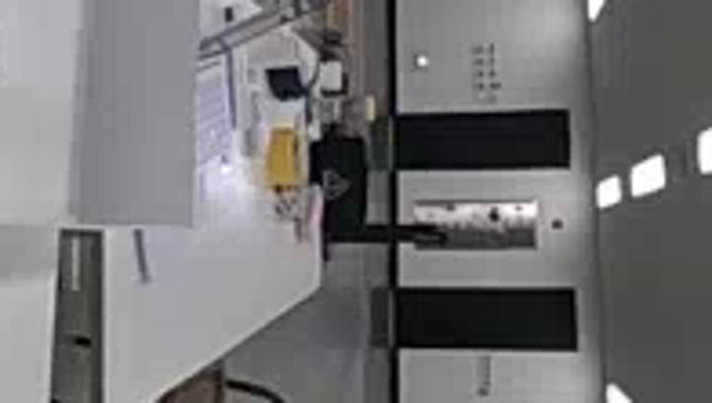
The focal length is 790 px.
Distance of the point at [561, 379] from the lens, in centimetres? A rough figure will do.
Depth: 876 centimetres.

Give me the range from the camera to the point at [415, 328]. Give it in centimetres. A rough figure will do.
Roughly 884 centimetres.

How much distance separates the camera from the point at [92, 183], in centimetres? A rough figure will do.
The camera is 56 centimetres from the point at [92, 183].

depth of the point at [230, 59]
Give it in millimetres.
It's roughly 1238 millimetres from the lens.

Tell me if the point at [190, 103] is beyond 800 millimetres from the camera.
no

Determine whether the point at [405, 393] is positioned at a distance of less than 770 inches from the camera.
yes

